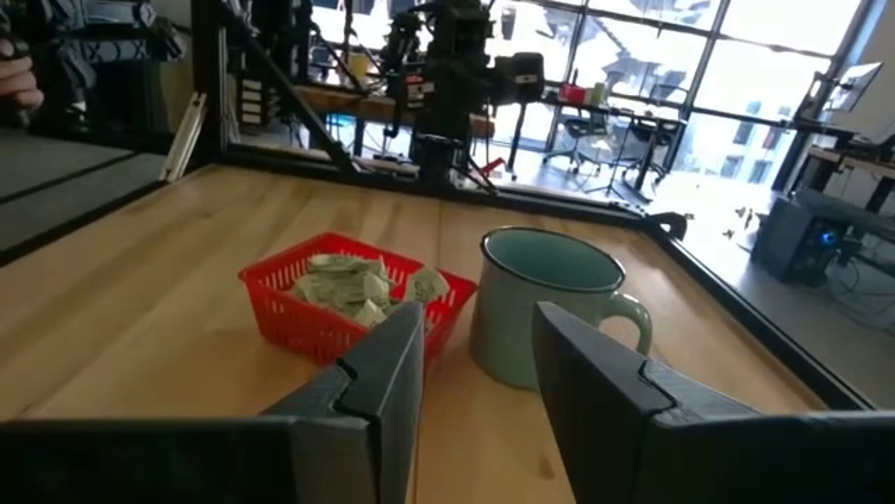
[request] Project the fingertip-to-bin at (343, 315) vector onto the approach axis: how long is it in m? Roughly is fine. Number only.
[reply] 0.18
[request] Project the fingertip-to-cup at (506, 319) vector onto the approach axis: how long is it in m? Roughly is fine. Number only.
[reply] 0.19
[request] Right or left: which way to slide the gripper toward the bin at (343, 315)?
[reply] left
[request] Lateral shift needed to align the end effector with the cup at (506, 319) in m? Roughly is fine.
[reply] right 0.03
